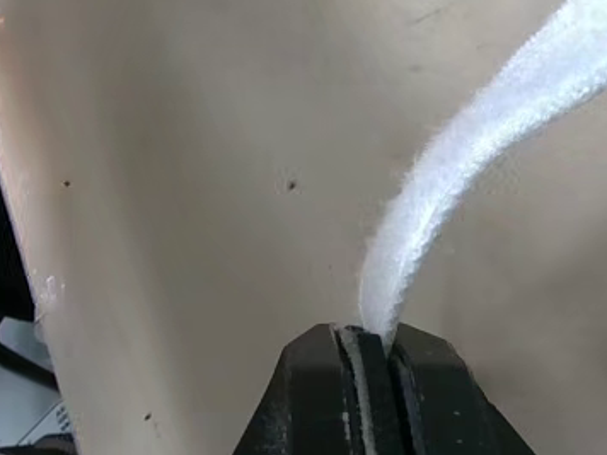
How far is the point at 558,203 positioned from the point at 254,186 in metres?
0.064

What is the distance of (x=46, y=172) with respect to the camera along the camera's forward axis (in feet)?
0.621

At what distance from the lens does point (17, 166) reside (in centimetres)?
19.9

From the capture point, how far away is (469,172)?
8.0cm

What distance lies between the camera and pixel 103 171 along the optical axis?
0.573 ft

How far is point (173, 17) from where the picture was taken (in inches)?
6.72

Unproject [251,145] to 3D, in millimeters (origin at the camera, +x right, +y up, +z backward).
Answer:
(-11, 17, -144)

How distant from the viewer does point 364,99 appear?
132 millimetres

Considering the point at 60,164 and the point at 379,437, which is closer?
the point at 379,437

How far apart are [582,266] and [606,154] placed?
1.6 cm

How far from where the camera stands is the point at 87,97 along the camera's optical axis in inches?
7.44

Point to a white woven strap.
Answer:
(507, 123)

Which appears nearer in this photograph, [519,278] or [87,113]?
[519,278]

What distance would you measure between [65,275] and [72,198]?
22mm

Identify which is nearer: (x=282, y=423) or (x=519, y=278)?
(x=282, y=423)

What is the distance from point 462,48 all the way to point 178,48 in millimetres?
75

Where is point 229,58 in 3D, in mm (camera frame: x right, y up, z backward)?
(-17, 38, -155)

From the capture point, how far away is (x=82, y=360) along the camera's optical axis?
0.512ft
